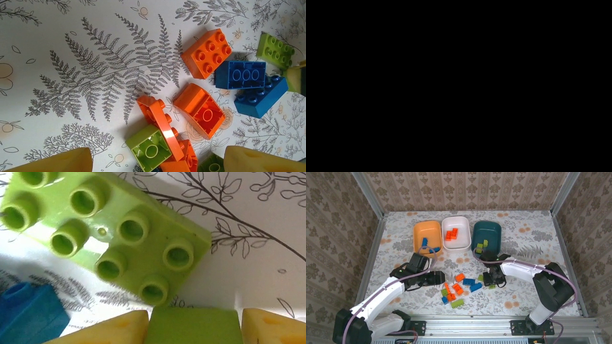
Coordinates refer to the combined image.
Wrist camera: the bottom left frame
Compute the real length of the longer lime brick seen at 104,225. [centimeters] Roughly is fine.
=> 6
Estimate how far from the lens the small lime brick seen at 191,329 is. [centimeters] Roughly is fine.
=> 8
